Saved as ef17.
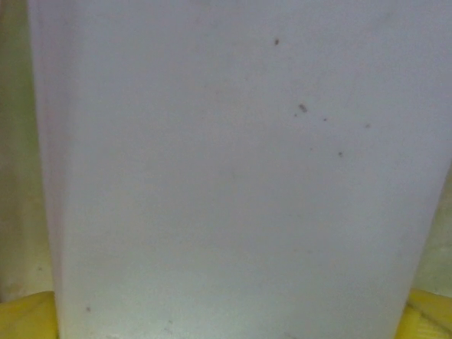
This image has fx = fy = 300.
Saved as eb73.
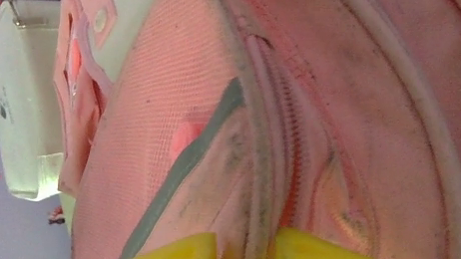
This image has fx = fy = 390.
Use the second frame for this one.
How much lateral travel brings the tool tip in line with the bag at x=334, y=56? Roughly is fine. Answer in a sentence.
Compared with the fingertips, the bag at x=334, y=56 sits off to the side by 1 in to the right.
